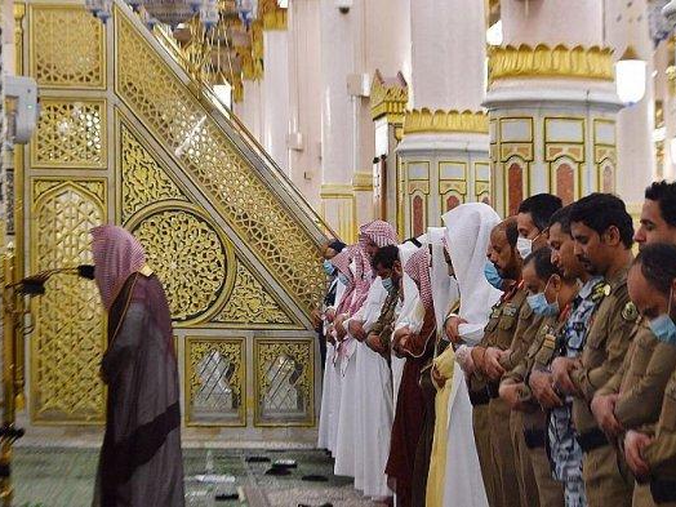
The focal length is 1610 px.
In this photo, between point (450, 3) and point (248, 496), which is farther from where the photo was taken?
point (450, 3)

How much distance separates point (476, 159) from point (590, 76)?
2540 millimetres

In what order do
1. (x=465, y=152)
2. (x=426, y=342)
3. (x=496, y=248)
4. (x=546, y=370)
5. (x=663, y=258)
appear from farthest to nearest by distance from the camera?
(x=465, y=152) → (x=426, y=342) → (x=496, y=248) → (x=546, y=370) → (x=663, y=258)

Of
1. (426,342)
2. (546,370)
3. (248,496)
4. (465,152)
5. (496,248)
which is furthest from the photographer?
(465,152)

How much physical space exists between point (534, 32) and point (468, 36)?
1854 millimetres

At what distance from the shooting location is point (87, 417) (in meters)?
12.3

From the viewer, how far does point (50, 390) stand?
40.4 ft

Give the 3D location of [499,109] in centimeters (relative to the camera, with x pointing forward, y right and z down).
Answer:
(929, 94, -84)

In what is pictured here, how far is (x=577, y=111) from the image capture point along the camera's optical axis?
9152 mm

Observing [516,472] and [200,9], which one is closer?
[516,472]

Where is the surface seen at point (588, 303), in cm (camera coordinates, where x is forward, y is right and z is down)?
(532, 83, 17)

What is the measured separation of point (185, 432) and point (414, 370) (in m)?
4.78

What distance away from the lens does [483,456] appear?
652 centimetres

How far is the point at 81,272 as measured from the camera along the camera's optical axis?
24.8ft

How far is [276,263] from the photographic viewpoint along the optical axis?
496 inches

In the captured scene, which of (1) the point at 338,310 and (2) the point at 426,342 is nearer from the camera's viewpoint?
(2) the point at 426,342

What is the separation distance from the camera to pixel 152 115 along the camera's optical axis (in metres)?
12.5

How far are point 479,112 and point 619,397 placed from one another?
7312 millimetres

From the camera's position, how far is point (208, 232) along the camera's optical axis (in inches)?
494

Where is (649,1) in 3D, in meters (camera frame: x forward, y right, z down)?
(12.86, 2.50, -2.02)

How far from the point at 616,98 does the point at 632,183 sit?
536 cm

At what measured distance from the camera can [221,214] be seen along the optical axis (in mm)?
12540

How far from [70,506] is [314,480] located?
5.99 feet
